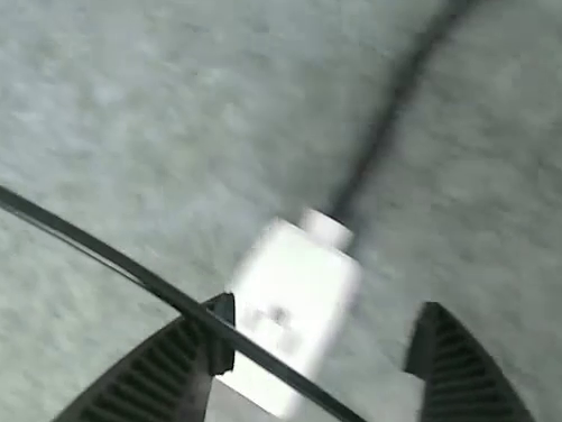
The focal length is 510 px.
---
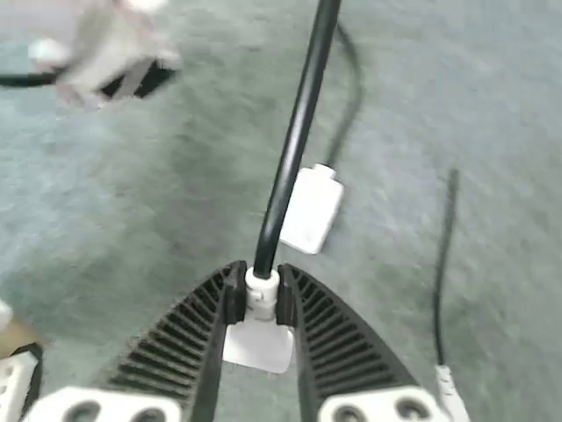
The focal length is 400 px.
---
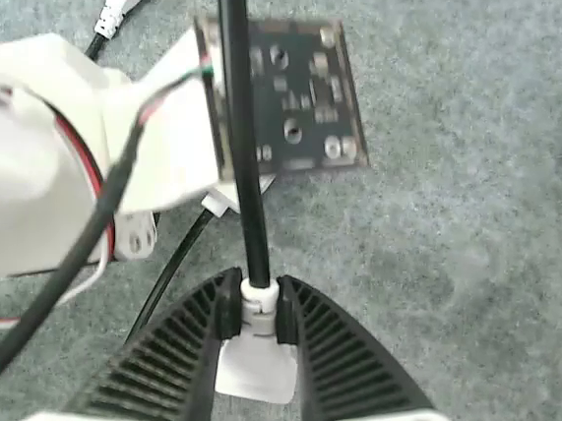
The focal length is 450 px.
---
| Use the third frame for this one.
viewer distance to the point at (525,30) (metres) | 0.253 |
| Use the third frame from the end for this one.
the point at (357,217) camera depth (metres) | 0.165 |
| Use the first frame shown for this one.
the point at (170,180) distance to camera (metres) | 0.187 |
